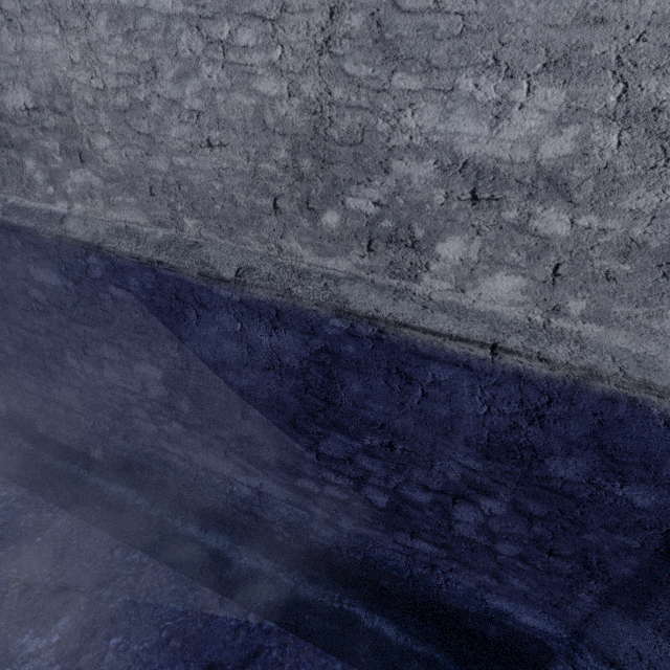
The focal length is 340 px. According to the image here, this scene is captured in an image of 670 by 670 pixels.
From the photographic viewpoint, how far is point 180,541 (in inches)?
115

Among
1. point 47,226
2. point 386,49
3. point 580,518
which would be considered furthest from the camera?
point 47,226

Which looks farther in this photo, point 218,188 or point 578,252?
point 218,188

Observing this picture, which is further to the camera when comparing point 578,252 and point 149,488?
point 149,488

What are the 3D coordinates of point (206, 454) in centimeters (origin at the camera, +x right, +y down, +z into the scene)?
(-113, 106, 296)

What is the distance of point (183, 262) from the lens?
2305 millimetres

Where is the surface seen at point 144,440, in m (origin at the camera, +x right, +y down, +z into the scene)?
(-1.81, 1.00, 3.20)

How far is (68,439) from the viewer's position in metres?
3.40

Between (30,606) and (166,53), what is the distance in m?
3.81

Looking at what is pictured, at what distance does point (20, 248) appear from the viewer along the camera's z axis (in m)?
2.76

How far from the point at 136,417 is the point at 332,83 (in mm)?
3060

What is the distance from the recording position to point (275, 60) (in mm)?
1815

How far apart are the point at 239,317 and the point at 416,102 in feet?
5.23

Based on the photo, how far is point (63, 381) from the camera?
326 cm

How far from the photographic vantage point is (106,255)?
8.09 ft

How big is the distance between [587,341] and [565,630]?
2142 mm

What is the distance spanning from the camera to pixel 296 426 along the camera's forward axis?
96.3 inches

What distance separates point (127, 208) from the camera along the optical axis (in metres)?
2.48

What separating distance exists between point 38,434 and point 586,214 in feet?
16.5

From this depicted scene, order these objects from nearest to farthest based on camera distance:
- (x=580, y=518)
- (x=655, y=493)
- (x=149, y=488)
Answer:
(x=655, y=493) < (x=580, y=518) < (x=149, y=488)

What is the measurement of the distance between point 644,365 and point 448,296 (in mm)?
996

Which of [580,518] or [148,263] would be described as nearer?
[580,518]

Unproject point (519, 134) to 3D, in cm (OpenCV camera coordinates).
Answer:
(87, -94, 157)
